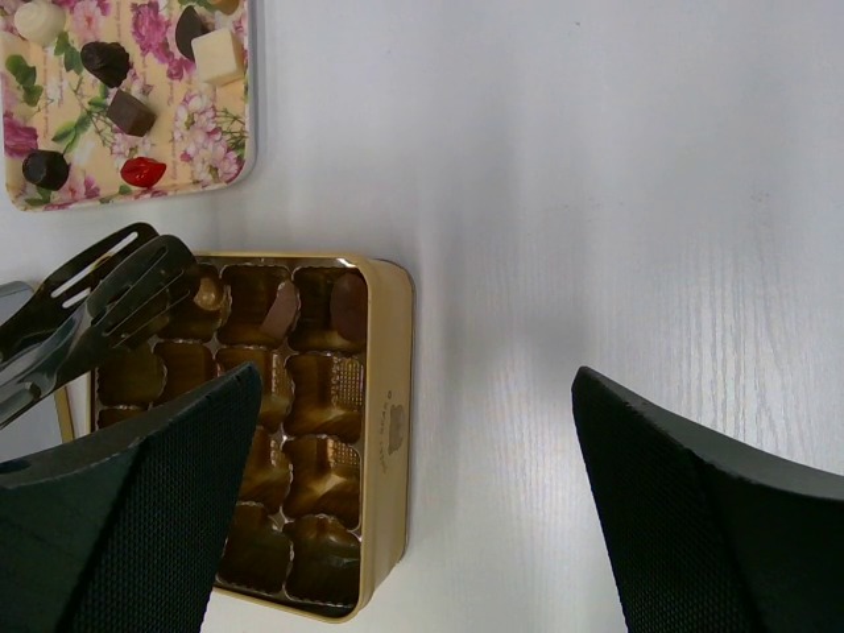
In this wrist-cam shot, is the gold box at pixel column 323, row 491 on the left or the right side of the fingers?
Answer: left
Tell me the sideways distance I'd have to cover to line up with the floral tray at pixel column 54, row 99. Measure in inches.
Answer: left: 10.5 in
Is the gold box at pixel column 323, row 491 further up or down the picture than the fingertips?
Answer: down
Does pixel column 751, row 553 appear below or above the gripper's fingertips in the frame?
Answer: below
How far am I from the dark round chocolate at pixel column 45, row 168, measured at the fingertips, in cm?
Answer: 35.8 cm
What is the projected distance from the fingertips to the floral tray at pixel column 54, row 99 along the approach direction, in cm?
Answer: 27.6 cm
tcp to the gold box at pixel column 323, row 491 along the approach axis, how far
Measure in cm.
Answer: 2.7 cm
